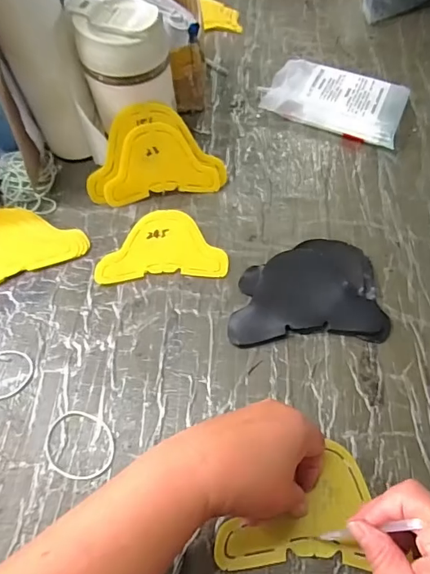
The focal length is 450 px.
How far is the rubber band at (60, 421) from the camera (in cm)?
36.1
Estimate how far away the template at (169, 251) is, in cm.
46.9
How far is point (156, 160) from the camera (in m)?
0.474
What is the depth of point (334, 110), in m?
0.574
